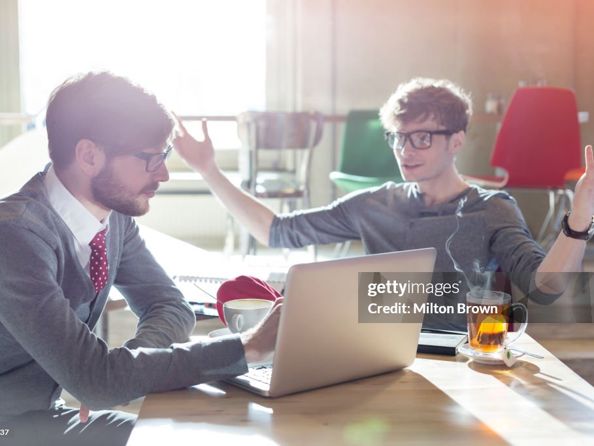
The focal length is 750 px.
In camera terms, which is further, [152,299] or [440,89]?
[440,89]

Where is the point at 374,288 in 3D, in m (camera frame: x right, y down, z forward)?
(0.11, 0.09, 1.06)

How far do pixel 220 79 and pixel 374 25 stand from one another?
1.24m

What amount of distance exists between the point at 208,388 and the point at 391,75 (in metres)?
4.84

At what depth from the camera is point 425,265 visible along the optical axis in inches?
43.5

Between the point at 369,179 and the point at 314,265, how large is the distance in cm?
322

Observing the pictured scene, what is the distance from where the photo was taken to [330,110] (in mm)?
5681

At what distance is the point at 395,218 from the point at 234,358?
3.38ft

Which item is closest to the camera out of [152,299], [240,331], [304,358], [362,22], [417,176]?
[304,358]

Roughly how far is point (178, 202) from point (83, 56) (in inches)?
51.8

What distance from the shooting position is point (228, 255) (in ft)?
15.8

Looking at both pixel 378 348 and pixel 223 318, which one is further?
pixel 223 318

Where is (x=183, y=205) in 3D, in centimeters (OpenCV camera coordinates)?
(-87, -13, 572)

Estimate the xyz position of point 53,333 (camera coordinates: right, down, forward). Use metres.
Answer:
(-0.36, 0.16, 1.10)

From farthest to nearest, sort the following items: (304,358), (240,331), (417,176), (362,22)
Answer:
(362,22) > (417,176) > (240,331) > (304,358)

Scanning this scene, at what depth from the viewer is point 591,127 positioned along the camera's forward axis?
18.4 ft

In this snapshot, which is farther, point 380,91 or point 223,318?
point 380,91

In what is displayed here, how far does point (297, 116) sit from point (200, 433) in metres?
3.23

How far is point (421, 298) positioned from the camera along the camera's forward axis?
45.1 inches

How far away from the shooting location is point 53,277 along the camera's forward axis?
1157 millimetres

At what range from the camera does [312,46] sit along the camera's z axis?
5641 millimetres

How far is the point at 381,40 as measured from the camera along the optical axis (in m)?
5.66

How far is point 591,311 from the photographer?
3.28 meters
